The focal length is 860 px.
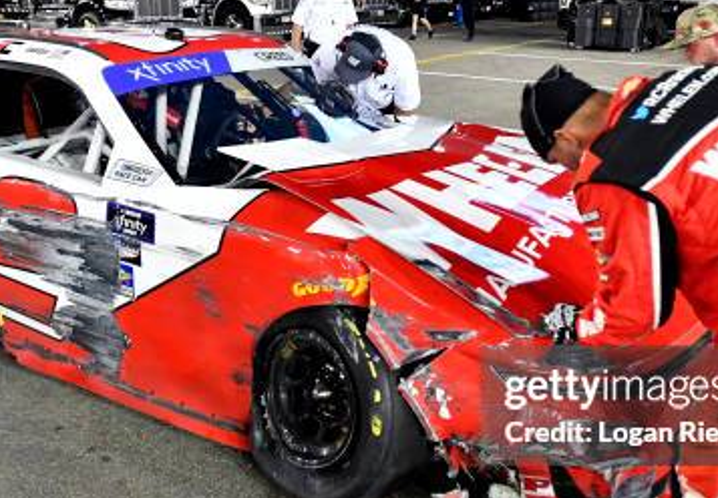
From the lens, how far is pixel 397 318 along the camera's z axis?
238 cm

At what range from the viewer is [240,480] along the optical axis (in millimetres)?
3012

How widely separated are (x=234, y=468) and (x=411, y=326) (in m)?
1.10

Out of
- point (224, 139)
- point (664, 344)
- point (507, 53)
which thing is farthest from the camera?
point (507, 53)

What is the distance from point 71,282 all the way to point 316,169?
41.3 inches

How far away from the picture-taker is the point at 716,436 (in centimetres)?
201

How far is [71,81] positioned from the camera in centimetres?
339

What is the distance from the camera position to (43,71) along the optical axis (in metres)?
3.57

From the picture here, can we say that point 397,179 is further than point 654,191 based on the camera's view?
Yes

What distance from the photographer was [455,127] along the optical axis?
13.2ft

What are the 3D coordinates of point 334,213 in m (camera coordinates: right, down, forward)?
(-0.08, -0.11, 2.72)

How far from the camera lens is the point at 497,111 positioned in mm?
9648

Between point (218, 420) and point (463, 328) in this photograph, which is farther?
point (218, 420)

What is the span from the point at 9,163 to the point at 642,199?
2.68 m

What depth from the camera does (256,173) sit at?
3.06 m

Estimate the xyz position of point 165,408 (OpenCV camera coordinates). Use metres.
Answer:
(-0.69, 0.58, 3.09)

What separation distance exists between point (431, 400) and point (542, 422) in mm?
307

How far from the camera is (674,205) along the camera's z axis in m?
1.79

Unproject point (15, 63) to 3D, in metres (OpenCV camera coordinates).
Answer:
(-1.48, -0.80, 3.74)

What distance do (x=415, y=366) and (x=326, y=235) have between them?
1.68 ft

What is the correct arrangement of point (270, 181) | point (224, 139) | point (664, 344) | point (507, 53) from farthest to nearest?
point (507, 53) > point (224, 139) > point (270, 181) > point (664, 344)

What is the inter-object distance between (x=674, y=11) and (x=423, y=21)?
5.15 metres

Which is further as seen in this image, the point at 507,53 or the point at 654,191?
the point at 507,53
